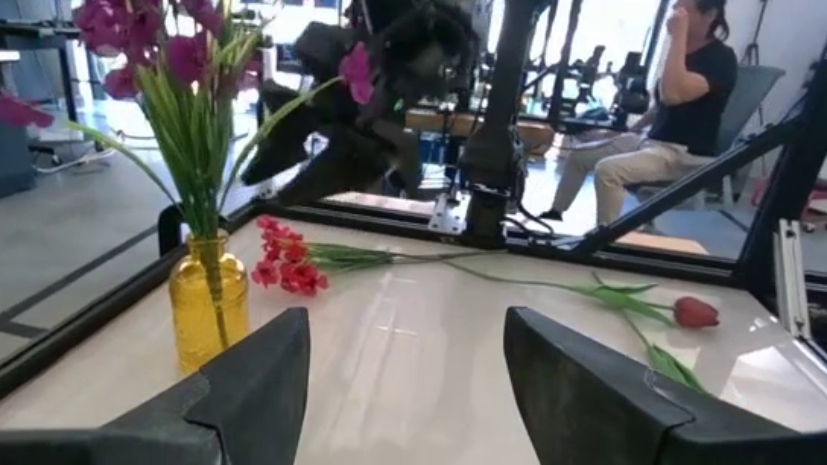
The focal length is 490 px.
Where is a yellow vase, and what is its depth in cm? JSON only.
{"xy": [199, 312], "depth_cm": 39.7}
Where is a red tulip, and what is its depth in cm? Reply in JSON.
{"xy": [697, 315], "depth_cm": 56.4}
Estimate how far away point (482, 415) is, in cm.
41.5
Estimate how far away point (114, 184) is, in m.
3.08
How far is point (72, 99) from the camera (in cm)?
346.6
